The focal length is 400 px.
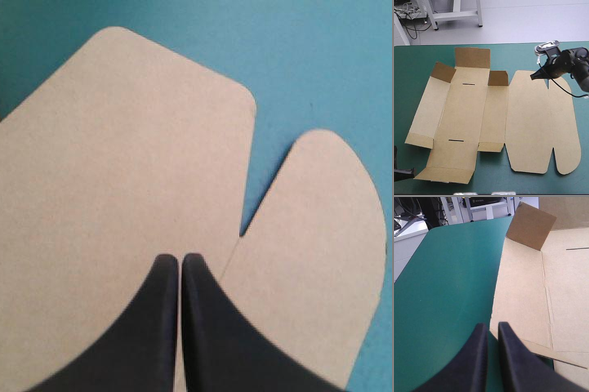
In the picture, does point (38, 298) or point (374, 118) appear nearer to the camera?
point (38, 298)

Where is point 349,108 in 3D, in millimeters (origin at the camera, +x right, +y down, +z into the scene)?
(112, -64, 303)

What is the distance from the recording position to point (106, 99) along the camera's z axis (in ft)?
0.92

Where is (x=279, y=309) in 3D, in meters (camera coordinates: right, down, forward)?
(0.056, 0.076, 0.279)

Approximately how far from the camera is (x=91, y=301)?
0.863 ft

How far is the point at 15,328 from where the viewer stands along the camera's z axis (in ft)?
0.83

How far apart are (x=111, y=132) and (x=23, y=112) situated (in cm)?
6.2

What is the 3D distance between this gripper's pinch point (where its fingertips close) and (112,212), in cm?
15.8

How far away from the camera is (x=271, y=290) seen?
28.0 centimetres

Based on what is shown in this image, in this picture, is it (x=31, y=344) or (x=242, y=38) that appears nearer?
(x=31, y=344)

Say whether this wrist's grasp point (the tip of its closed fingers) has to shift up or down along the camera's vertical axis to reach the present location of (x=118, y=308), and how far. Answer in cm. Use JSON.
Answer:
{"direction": "down", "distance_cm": 4.7}

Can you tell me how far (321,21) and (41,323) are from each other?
0.960 ft

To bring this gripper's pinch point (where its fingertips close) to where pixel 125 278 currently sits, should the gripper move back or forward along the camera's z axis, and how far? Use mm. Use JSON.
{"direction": "forward", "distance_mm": 145}

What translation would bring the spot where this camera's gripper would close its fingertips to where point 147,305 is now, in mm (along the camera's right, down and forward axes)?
(-5, -2, -34)

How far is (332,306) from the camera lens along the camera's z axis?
283 millimetres

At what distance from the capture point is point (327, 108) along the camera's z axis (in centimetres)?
30.1

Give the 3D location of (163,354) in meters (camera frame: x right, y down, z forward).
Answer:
(-0.006, 0.027, 0.071)

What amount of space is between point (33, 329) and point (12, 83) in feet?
0.54

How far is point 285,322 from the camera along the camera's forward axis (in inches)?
10.95

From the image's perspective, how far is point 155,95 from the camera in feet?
0.94

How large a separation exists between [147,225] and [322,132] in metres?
0.14

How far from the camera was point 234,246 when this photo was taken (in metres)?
0.28

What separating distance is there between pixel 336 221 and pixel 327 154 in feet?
0.16

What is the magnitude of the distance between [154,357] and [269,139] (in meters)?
0.24
